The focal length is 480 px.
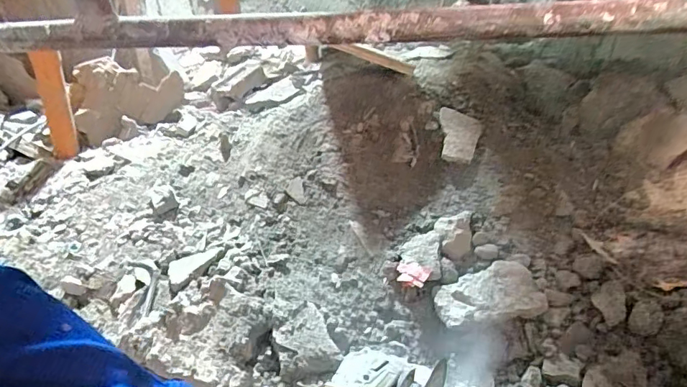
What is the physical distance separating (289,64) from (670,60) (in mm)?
1451

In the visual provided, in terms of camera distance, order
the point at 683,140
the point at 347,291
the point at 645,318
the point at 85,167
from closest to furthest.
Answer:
the point at 645,318, the point at 347,291, the point at 683,140, the point at 85,167

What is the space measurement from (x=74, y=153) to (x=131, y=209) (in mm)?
379

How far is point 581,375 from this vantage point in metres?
0.620

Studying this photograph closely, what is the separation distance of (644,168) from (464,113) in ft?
1.118

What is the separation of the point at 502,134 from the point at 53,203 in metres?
0.936

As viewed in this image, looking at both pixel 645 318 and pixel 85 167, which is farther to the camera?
pixel 85 167

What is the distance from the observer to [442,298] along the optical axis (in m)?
0.695

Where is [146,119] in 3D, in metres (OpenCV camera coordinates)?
(-0.571, -0.216, 1.394)

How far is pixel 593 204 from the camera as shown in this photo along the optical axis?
0.802 meters

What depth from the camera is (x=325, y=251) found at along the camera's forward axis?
0.817 metres

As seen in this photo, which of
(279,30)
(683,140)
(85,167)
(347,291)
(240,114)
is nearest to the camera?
(279,30)

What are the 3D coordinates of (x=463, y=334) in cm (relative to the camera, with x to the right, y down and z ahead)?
(16.6, 19.3, 66.1)

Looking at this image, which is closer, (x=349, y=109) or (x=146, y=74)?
(x=349, y=109)

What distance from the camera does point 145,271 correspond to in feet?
2.642

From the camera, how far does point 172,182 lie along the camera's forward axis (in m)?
1.045

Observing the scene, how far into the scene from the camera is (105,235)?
0.920 metres

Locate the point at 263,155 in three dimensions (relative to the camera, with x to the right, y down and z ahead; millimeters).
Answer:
(-167, -78, 999)

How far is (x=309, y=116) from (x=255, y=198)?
0.697 feet

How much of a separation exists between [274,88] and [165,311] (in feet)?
3.030

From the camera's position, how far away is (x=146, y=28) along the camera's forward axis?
40.6cm

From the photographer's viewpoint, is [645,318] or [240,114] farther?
[240,114]

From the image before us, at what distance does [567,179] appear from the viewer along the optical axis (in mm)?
825
